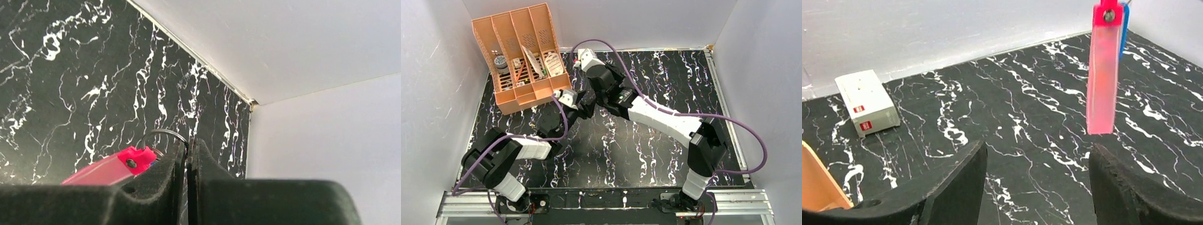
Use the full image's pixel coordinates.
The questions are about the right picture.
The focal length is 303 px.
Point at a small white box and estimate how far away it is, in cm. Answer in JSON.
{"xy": [867, 102], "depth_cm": 40.5}
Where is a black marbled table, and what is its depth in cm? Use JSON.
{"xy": [1030, 104], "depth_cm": 49.4}
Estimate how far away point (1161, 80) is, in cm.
59.0
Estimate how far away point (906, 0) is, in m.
0.491
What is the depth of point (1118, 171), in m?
0.102
